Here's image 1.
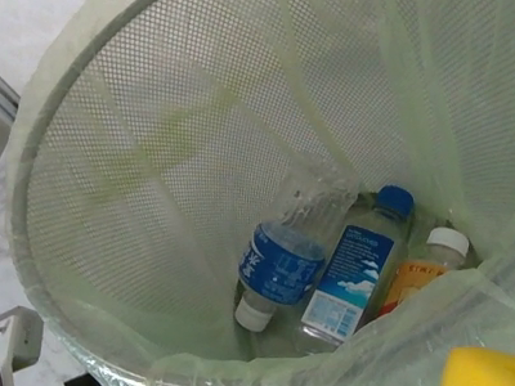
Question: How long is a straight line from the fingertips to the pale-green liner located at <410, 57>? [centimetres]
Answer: 27.8 centimetres

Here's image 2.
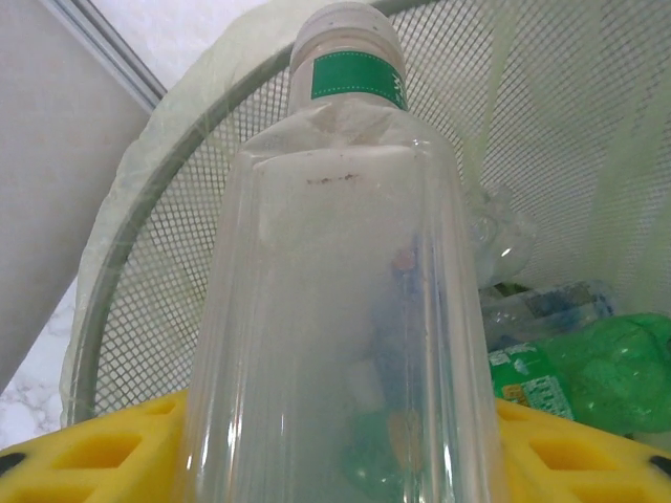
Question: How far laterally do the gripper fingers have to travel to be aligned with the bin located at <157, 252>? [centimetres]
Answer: 7.8 centimetres to the left

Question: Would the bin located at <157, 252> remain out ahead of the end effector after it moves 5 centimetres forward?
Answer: Yes

